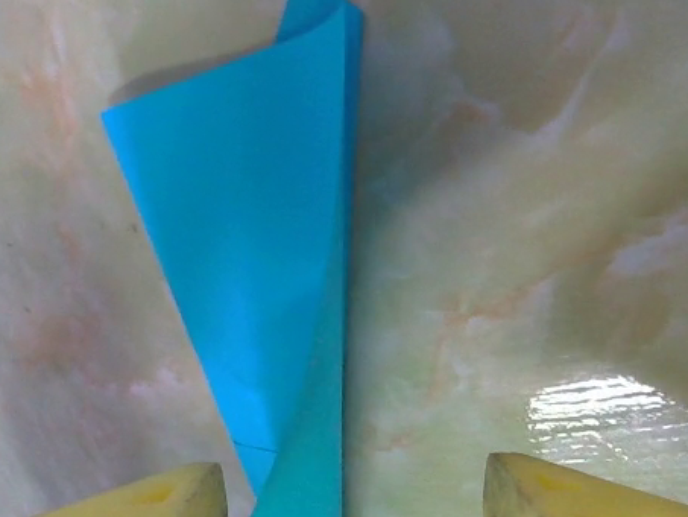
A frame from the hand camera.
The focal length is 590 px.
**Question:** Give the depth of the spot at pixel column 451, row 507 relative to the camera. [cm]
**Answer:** Around 13.8 cm.

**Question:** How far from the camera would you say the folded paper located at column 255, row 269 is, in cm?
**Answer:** About 14.0 cm from the camera.

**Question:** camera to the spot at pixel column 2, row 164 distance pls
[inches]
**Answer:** That's 8.1 in.

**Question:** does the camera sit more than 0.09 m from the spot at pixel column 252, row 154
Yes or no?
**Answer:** Yes

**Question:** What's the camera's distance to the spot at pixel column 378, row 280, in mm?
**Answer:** 123 mm from the camera.

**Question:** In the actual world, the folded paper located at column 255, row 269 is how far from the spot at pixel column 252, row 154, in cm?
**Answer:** Just about 2.9 cm.

